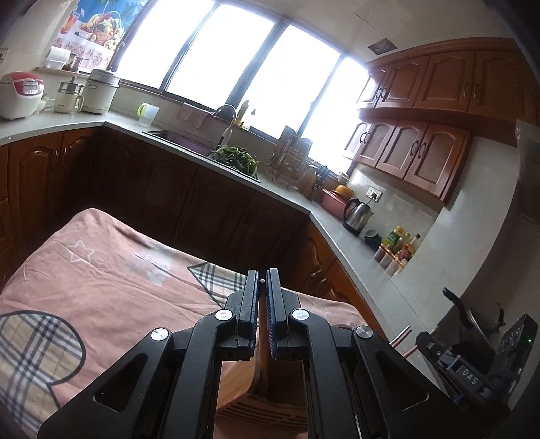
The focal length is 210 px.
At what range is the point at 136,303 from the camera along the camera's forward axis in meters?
0.26

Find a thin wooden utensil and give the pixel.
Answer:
[263, 321]

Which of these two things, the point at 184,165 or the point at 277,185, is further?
the point at 277,185

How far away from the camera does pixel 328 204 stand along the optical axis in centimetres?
163.5

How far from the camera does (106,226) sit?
1.127 ft

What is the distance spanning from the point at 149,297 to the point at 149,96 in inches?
67.76

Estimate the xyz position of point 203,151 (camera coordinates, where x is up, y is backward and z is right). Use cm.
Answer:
(47.3, -133.9, -45.9)

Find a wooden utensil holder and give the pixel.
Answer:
(266, 412)

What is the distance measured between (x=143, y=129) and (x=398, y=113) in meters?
1.67

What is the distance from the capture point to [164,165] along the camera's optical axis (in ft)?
3.43

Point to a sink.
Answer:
(175, 138)

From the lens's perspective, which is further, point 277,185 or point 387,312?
point 277,185

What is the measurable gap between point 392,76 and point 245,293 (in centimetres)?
177.5

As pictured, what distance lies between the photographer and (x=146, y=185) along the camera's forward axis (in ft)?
3.53

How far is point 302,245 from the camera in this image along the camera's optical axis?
1187 mm

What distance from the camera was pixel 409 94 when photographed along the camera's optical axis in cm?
91.0

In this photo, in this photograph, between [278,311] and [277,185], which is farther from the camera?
[277,185]

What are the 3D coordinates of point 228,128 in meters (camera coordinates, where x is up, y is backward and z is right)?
(0.669, -1.408, -0.296)

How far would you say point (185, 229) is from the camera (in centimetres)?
123.0

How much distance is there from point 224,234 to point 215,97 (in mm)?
1230
